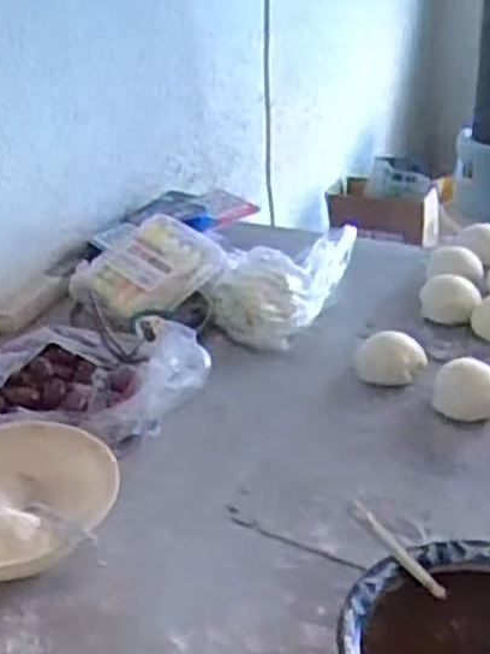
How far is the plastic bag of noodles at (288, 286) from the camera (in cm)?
107.7
